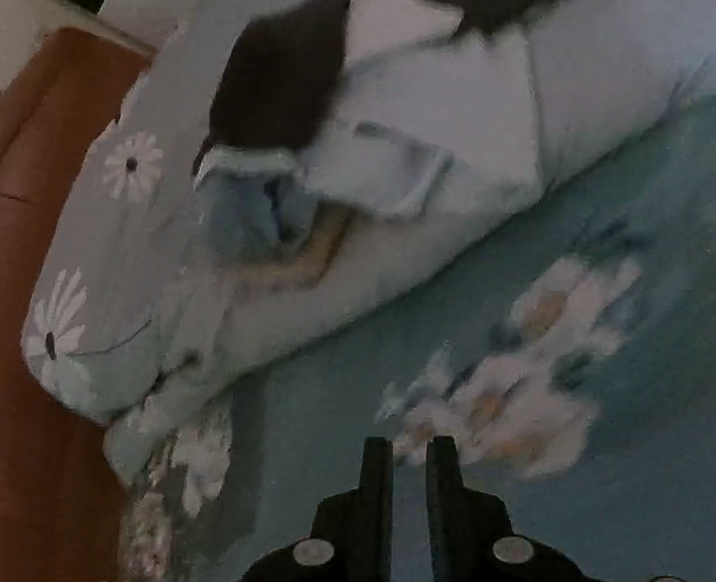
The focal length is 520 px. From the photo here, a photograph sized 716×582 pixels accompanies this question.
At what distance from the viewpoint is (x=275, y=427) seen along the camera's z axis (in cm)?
52.4

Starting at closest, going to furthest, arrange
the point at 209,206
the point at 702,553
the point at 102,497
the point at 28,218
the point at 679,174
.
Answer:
the point at 702,553 → the point at 679,174 → the point at 209,206 → the point at 102,497 → the point at 28,218

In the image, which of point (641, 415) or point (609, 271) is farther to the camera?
point (609, 271)

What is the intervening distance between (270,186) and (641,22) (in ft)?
1.099

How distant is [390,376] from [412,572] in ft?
0.530

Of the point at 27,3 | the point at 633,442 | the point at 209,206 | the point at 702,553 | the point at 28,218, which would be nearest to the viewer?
the point at 702,553

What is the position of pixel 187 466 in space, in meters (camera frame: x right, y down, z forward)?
(-0.248, 0.246, 0.673)

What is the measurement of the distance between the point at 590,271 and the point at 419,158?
0.160 meters

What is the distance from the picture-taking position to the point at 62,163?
1.056 m

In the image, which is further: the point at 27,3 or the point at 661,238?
the point at 27,3

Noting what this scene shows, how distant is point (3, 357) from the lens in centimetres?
80.2

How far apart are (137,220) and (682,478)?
31.96 inches

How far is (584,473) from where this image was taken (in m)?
0.251

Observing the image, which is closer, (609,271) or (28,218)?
(609,271)

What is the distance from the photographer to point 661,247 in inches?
10.34

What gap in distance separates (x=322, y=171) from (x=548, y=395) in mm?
256

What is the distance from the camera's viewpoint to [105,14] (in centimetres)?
147.1

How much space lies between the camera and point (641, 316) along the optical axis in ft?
0.853

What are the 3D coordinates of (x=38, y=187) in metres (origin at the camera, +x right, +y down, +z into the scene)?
(-0.738, -0.242, 0.994)

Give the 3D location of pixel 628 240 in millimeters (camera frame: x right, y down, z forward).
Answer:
(166, -33, 283)

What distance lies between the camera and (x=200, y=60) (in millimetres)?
971

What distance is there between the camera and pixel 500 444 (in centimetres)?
30.8

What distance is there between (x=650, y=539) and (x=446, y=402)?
181 mm
